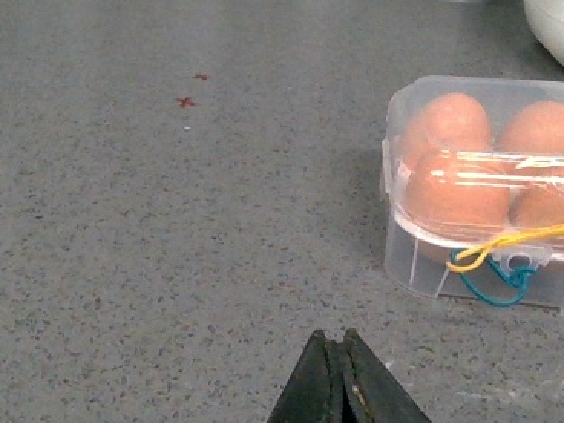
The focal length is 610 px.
### Distance of point x=371, y=14 relative to point x=201, y=321 in cm? Leave out the unit.
47.8

### I need to know which of point x=477, y=206 and point x=104, y=65 is farther from the camera.
point x=104, y=65

### Does the camera see point x=371, y=14 at a greater distance than point x=169, y=118? Return a boolean.
True

### I want to know how far point x=463, y=0 is from the camera. [cm] Leave out the unit.
69.8

